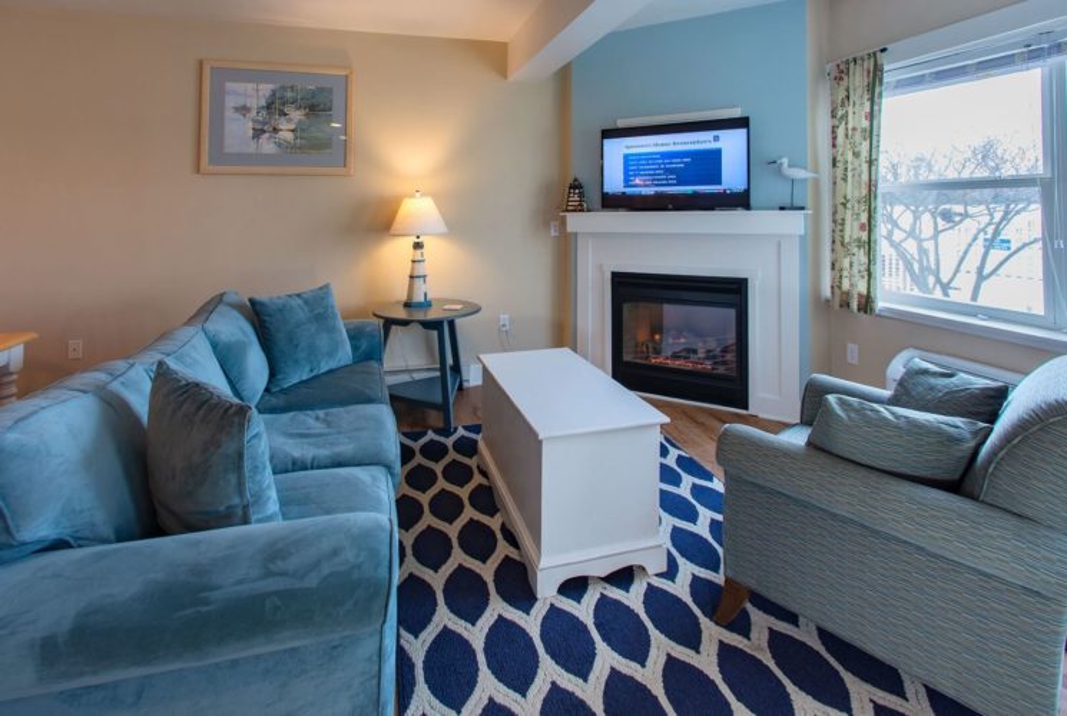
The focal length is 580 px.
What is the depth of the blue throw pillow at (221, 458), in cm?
119.2
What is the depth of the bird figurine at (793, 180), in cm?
328.7
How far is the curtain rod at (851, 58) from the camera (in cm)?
309.8
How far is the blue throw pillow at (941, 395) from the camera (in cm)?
164.0
